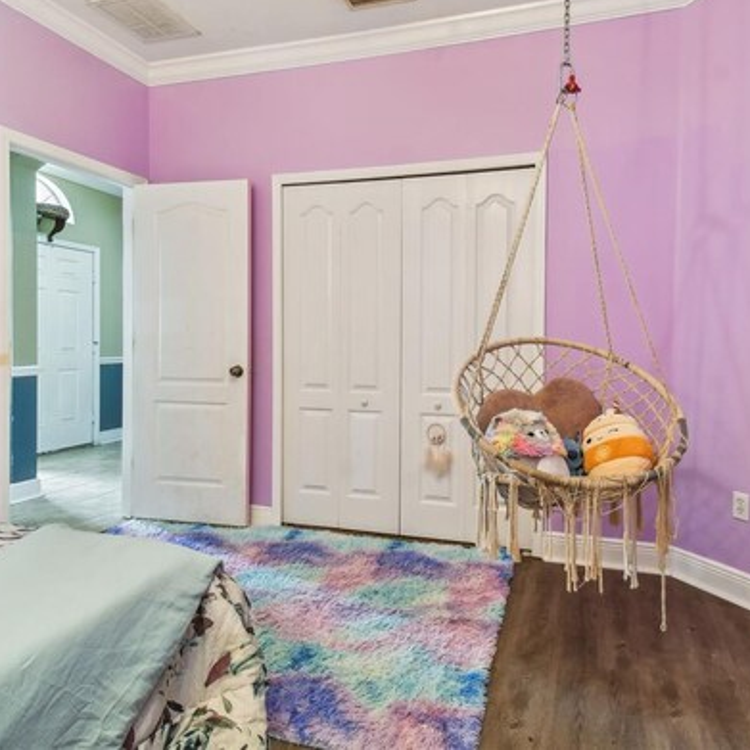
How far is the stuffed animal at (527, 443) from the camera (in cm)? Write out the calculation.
Opposite edges: (483, 436), (569, 468)
Real span ≈ 29.9 cm
Apparent span = √((569 − 483)² + (468 − 436)²) = 92 px
Focal length ≈ 530 px
Depth = focal length × real span / apparent span = 530 × 29.9 / 92 = 172.2 cm
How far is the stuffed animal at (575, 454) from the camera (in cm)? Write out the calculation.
Opposite edges: (571, 438), (577, 476)
Real span ≈ 13.5 cm
Apparent span = √((577 − 571)² + (476 − 438)²) = 38 px
Depth = focal length × real span / apparent span = 530 × 13.5 / 38 = 188.3 cm
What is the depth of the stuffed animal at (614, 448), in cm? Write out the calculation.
Opposite edges: (581, 444), (653, 444)
Real span ≈ 22.8 cm
Apparent span = 653 − 581 = 72 px
Depth = focal length × real span / apparent span = 530 × 22.8 / 72 = 167.8 cm
